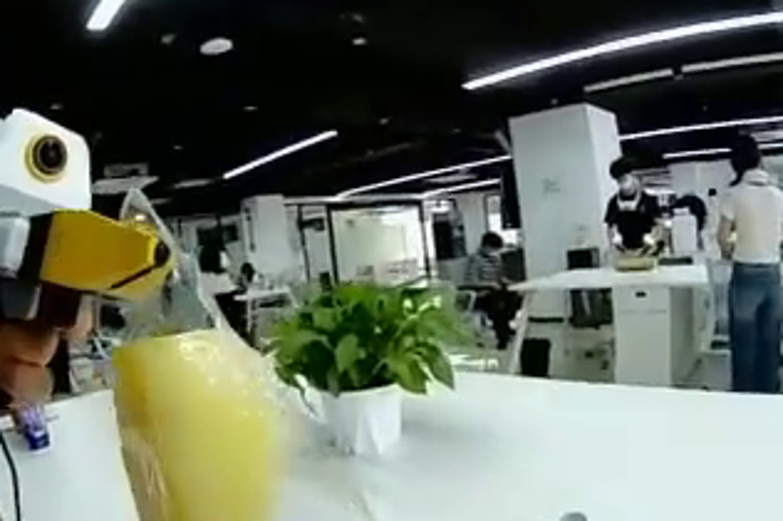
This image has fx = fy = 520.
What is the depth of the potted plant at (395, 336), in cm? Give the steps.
Physical span ≈ 27.3 cm
Edge pixels: (323, 395), (440, 300)
Apparent span = √((440 - 323)² + (395 - 300)²) = 151 px
Depth = focal length × physical span / apparent span = 520 × 27.3 / 151 = 94.0 cm
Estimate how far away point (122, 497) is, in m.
0.844
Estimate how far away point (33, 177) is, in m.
0.230
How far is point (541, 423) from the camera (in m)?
0.962
